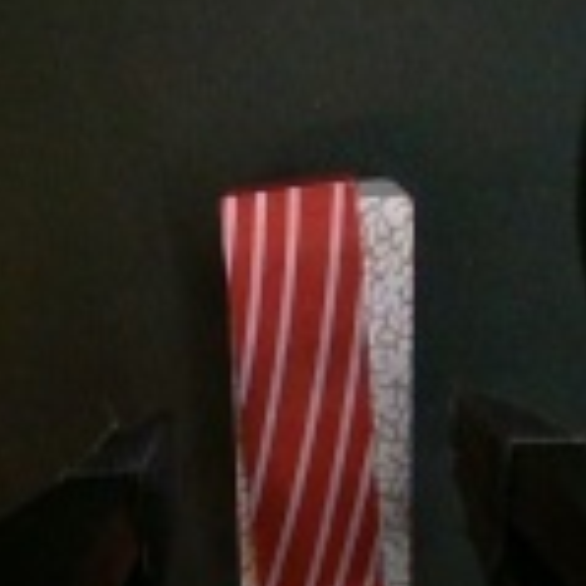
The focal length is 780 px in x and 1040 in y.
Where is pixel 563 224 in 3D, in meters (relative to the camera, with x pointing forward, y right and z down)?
(0.183, 0.063, -0.012)

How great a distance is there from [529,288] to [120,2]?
0.11 m

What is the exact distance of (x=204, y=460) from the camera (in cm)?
18.7

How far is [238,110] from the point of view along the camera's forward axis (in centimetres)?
17.6

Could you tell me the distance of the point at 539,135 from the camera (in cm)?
18.0

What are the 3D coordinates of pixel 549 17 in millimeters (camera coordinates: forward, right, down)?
(176, 57, -46)

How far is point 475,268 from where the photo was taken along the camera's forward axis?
0.602 feet

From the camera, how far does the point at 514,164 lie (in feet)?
0.59

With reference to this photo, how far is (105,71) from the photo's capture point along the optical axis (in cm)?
17.5

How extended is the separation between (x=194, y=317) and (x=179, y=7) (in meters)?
0.05

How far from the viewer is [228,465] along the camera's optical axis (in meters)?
0.19

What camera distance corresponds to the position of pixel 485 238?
0.599 feet

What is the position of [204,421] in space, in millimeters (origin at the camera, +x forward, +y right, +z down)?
(186, -21, 23)

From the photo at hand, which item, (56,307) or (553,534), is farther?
(56,307)

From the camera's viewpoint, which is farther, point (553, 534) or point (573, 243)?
point (573, 243)

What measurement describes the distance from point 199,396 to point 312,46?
6.6 cm

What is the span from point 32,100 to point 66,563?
10.8cm

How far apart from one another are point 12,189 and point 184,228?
0.132 feet

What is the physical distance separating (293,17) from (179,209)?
4.1 cm

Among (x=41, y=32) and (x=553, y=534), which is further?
(x=41, y=32)

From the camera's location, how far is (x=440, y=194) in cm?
18.1
